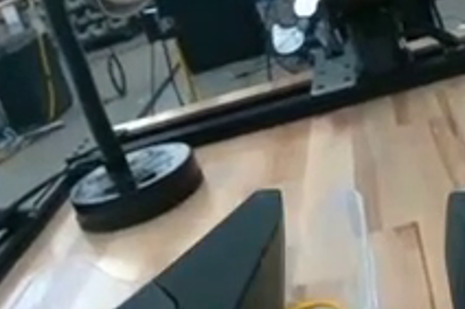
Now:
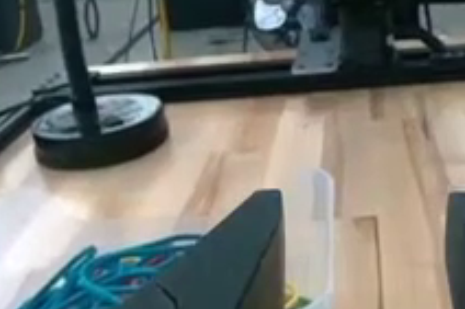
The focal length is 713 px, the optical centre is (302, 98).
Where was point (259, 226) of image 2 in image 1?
on the gripper
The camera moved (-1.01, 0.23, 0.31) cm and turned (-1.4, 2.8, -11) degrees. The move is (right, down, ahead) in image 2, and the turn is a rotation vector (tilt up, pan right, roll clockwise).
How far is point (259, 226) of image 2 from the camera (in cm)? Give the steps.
Same point in image 1: it moves with the camera, so can't triangulate
Depth by eye ≈ 9.0 cm
